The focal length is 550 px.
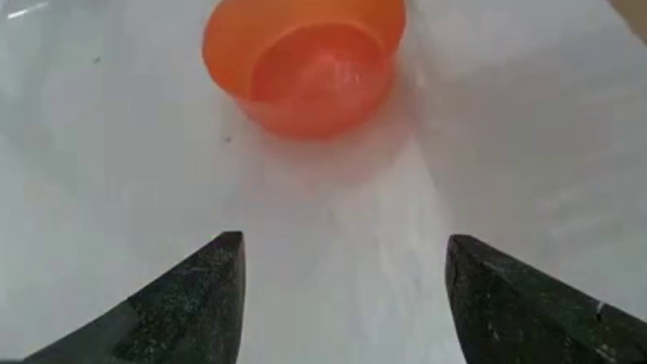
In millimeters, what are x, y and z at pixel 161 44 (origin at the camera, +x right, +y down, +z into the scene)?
(-119, -101, 391)

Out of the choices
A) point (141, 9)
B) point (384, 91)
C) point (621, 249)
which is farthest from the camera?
point (141, 9)

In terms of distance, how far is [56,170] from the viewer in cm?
34.5

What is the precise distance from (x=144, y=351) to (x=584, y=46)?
0.33 meters

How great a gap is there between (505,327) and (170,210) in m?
0.26

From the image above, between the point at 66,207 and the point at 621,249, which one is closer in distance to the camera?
the point at 621,249

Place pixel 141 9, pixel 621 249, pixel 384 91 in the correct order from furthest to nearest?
pixel 141 9 → pixel 384 91 → pixel 621 249

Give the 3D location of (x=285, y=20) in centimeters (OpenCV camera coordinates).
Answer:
(-2.6, -10.8, 36.1)

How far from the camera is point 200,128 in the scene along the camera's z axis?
341mm

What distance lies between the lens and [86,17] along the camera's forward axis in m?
0.42

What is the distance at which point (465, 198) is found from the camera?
28.4 centimetres

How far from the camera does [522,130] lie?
29.9 cm

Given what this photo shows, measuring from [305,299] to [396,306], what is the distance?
0.145 feet

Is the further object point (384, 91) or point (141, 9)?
point (141, 9)

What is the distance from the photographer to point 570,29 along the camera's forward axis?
0.33 meters

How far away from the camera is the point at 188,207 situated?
0.31m

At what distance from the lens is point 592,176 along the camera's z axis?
27.8cm

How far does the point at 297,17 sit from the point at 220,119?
3.47 inches

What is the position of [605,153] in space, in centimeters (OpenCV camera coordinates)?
(14.5, -1.5, 28.4)

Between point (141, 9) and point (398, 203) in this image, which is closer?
point (398, 203)

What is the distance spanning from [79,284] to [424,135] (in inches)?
8.30

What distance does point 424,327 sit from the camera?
25.3cm

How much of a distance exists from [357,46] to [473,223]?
142 millimetres
